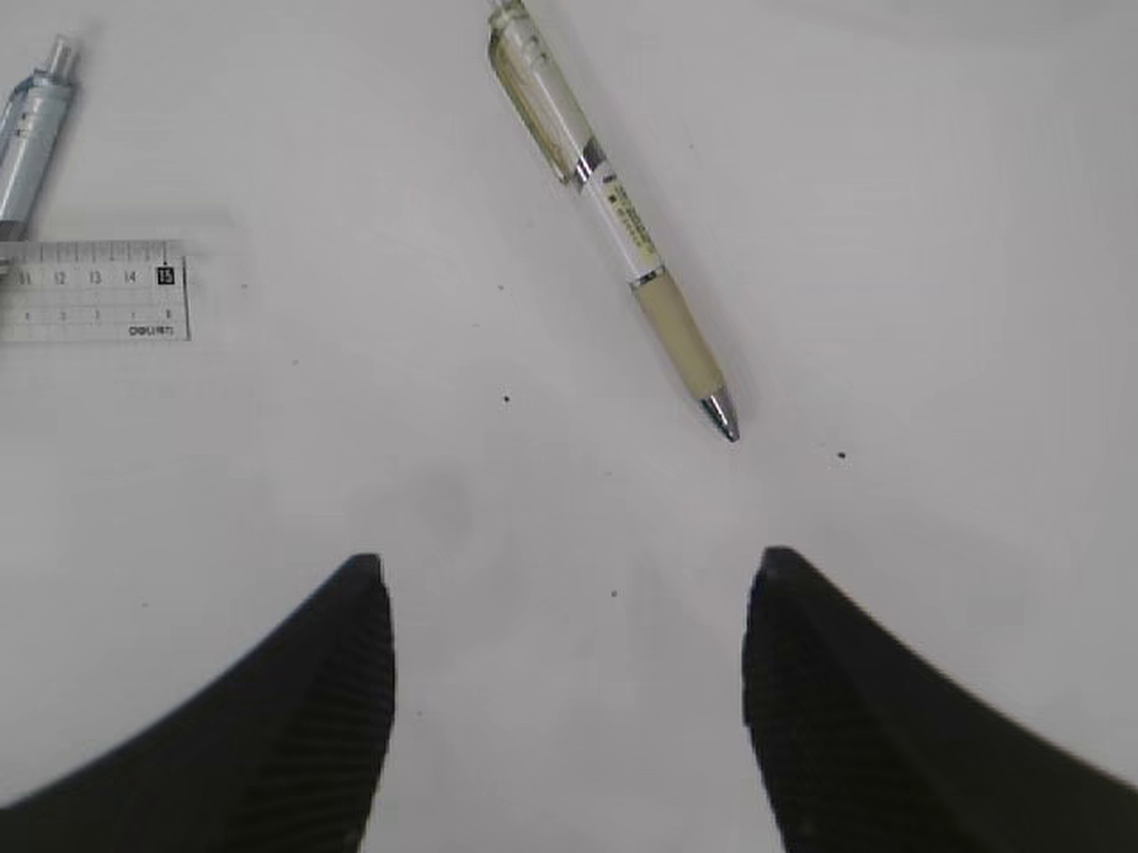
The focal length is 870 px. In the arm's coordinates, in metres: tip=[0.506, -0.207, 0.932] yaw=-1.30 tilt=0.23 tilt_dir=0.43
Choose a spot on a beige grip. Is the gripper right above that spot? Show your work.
Beige grip: at (662, 301)
Spot straight below the gripper: (573, 385)
Offset right in the picture: about 0.025 m
Offset up in the picture: about 0.026 m
Picture right, in the arm's axes = (cos(yaw), sin(yaw)) = (cos(-1.30), sin(-1.30)) = (0.267, -0.964)
Picture up, in the arm's axes = (-sin(yaw), cos(yaw)) = (0.964, 0.267)
Move = offset right * picture right + offset up * picture up = 0.025 * (0.267, -0.964) + 0.026 * (0.964, 0.267) = (0.032, -0.017) m
Goal = tip + move = (0.506, -0.207) + (0.032, -0.017) = (0.538, -0.224) m
Length of the move = sqrt(0.032^2 + (-0.017)^2) = 0.036 m
Lined up (within 0.02 m)? 0.036 >= 0.02, so no
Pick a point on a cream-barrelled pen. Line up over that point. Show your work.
Cream-barrelled pen: at (523, 63)
Spot straight below the gripper: (573, 385)
Offset right in the picture: about -0.013 m
Offset up in the picture: about 0.090 m
Picture right, in the arm's axes = (cos(yaw), sin(yaw)) = (cos(-1.30), sin(-1.30)) = (0.267, -0.964)
Picture up, in the arm's axes = (-sin(yaw), cos(yaw)) = (0.964, 0.267)
Move = offset right * picture right + offset up * picture up = -0.013 * (0.267, -0.964) + 0.090 * (0.964, 0.267) = (0.083, 0.037) m
Goal = tip + move = (0.506, -0.207) + (0.083, 0.037) = (0.589, -0.170) m
Length of the move = sqrt(0.083^2 + 0.037^2) = 0.091 m
Already lined up (within 0.02 m)? 0.091 >= 0.02, so no
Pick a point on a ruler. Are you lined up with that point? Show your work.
Ruler: at (100, 288)
Spot straight below the gripper: (573, 385)
Offset right in the picture: about -0.133 m
Offset up in the picture: about 0.030 m
Picture right, in the arm's axes = (cos(yaw), sin(yaw)) = (cos(-1.30), sin(-1.30)) = (0.267, -0.964)
Picture up, in the arm's axes = (-sin(yaw), cos(yaw)) = (0.964, 0.267)
Move = offset right * picture right + offset up * picture up = -0.133 * (0.267, -0.964) + 0.030 * (0.964, 0.267) = (-0.007, 0.136) m
Goal = tip + move = (0.506, -0.207) + (-0.007, 0.136) = (0.499, -0.071) m
Length of the move = sqrt((-0.007)^2 + 0.136^2) = 0.136 m
Lined up (within 0.02 m)? 0.136 >= 0.02, so no
